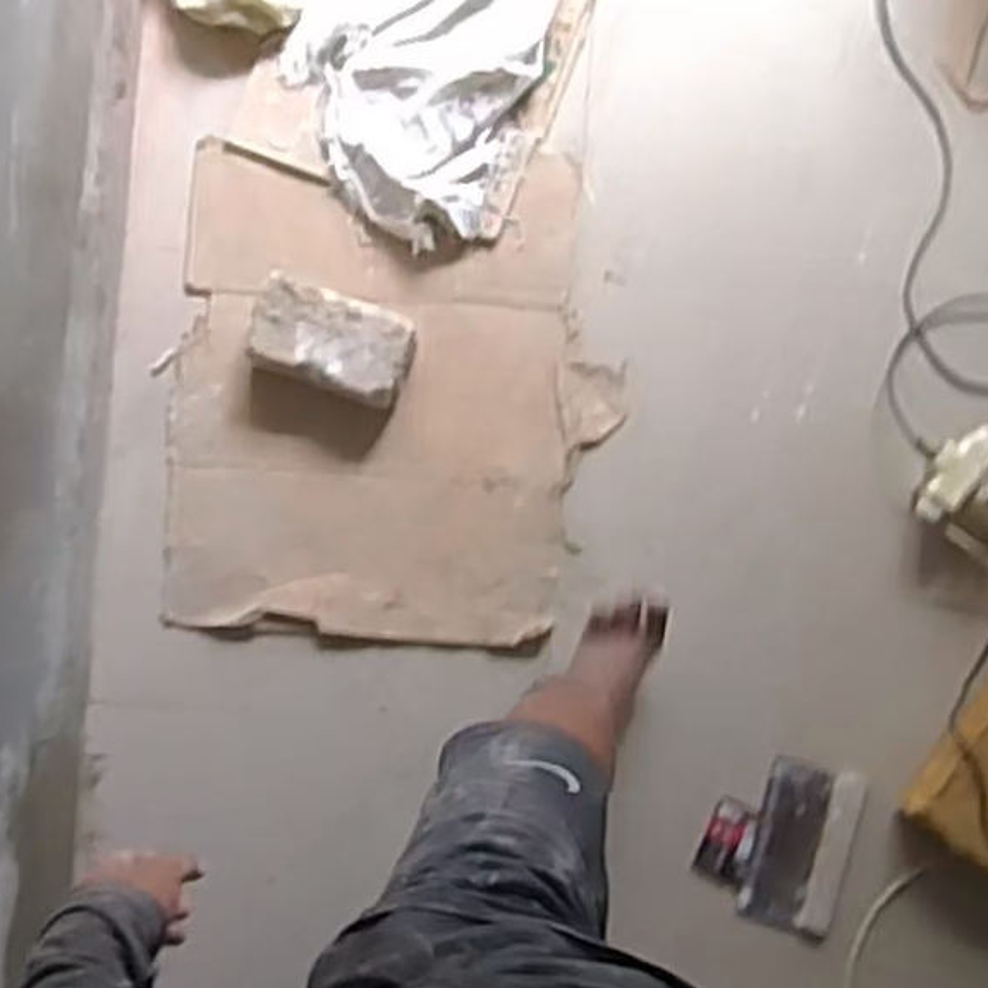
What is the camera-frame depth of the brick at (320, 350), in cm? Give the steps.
Opposite edges: (251, 312), (409, 369)
Real size across the view ≈ 21.5 cm
Size in the image = sqrt((409 - 251)^2 + (369 - 312)^2) = 168 px
Focal length ≈ 1220 px
Depth = focal length * real size / size in the image = 1220 * 21.5 / 168 = 156.1 cm
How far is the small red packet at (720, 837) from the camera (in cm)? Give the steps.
Opposite edges: (743, 801), (712, 881)
Real size across the view ≈ 11.1 cm
Size in the image = sqrt((743 - 712)^2 + (881 - 801)^2) = 86 px
Depth = focal length * real size / size in the image = 1220 * 11.1 / 86 = 157.5 cm
